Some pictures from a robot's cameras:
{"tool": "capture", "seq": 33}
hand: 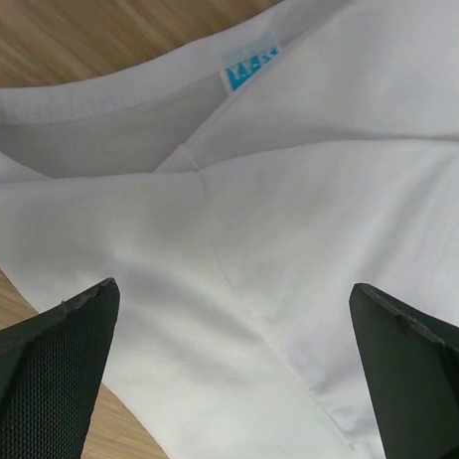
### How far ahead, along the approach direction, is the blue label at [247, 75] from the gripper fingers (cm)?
6.3 cm.

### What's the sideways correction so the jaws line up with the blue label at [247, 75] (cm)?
0.4 cm to the right.

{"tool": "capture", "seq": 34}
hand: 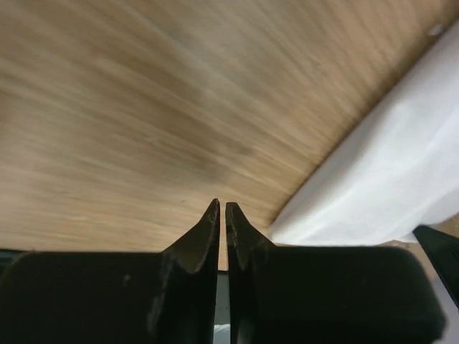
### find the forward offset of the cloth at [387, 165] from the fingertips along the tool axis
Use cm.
3.9 cm.

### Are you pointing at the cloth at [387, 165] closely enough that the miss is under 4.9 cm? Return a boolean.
False

